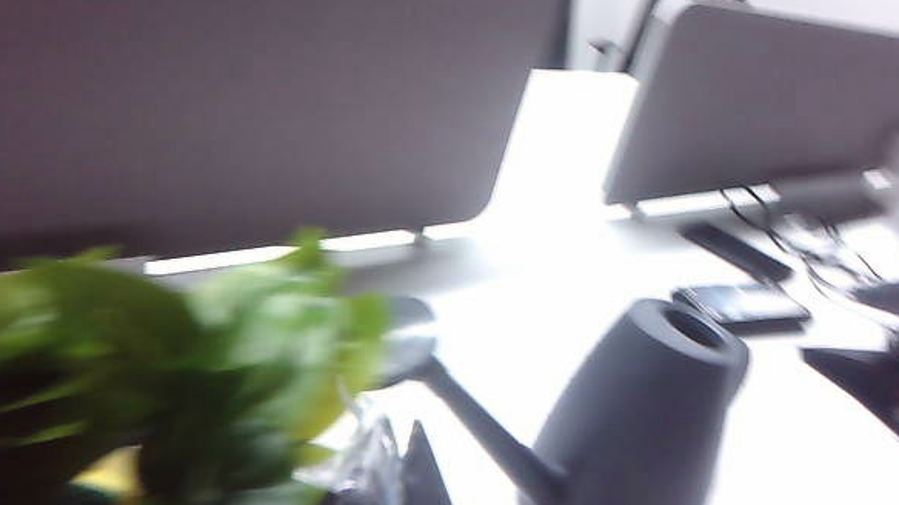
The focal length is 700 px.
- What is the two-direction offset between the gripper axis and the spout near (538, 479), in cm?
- Right by 5cm, down by 31cm.
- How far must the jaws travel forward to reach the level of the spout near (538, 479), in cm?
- 23cm.
